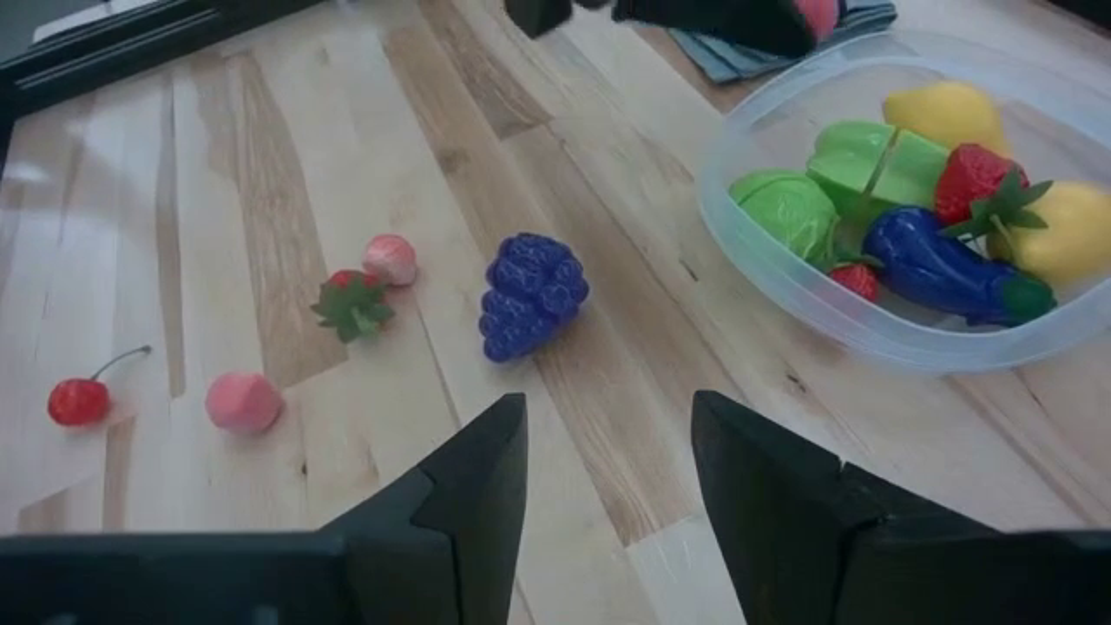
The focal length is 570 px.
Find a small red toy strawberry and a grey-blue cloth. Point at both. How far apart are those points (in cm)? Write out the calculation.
Small red toy strawberry: pixel (353, 309), depth: about 28.9 cm
Grey-blue cloth: pixel (731, 61), depth: about 36.9 cm
Gap across the image: about 27.4 cm
Depth gap = 36.9 - 28.9 = 8.0 cm
Distance = sqrt(gap across the image^2 + depth gap^2) = sqrt(27.4^2 + 8.0^2) = 28.5 cm
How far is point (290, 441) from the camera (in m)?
0.28
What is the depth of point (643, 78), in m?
0.39
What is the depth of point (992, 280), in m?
0.23
